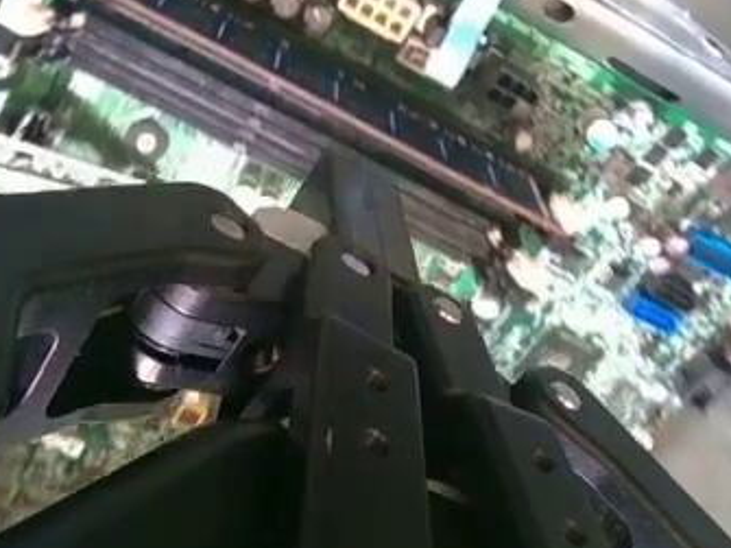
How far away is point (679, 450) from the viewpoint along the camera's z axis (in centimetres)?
29.1

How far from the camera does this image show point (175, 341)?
0.350 feet

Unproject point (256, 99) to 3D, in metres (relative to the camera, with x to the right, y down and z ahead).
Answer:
(-0.029, -0.046, 0.226)

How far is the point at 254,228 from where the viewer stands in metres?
0.119

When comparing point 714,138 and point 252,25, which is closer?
point 252,25

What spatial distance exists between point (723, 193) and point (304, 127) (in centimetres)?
12.1

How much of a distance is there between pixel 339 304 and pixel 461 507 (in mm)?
31

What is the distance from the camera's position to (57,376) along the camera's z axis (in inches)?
3.72

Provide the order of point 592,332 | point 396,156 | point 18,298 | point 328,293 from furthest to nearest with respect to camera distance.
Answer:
point 592,332 > point 396,156 > point 328,293 > point 18,298

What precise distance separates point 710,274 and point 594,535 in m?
0.199

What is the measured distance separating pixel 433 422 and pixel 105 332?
0.134 feet

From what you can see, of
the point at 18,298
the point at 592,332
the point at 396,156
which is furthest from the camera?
the point at 592,332

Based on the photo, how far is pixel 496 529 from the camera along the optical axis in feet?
0.277

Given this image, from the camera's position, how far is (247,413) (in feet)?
0.347

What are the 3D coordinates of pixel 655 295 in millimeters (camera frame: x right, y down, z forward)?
(87, 6, 264)

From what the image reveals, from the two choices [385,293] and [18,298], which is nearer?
[18,298]

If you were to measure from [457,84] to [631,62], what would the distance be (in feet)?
0.166

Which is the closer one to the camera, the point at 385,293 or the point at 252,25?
the point at 385,293

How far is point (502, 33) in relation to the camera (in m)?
0.224

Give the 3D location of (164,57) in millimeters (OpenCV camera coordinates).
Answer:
(-52, -56, 218)

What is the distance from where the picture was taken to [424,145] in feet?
0.698

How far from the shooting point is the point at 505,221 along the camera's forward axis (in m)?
0.248

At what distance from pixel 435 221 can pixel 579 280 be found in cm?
5.2
